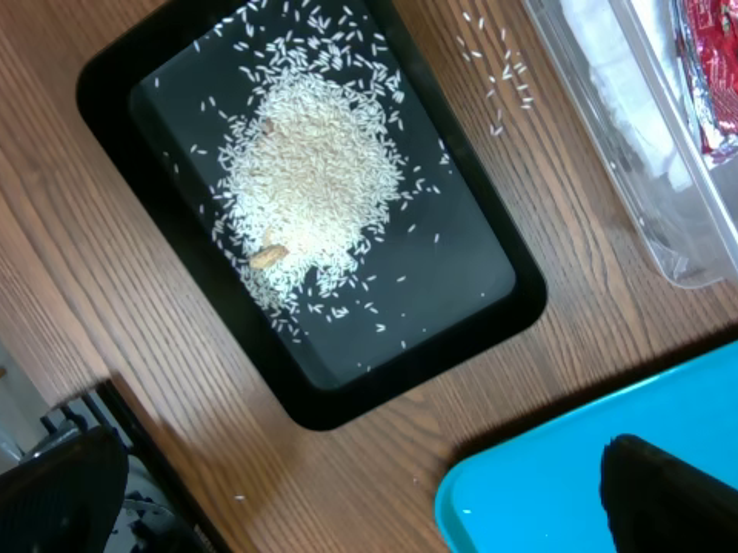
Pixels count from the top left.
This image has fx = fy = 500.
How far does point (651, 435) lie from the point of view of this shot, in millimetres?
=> I'd say 361 mm.
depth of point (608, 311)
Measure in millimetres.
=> Somewhere near 346 mm.
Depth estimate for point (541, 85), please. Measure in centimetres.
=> It's about 31.3 cm away.
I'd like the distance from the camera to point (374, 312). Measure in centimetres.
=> 35.3 cm or so.
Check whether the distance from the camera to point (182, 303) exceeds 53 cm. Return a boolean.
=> false
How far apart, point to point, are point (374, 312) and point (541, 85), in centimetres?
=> Close to 18.4 cm.
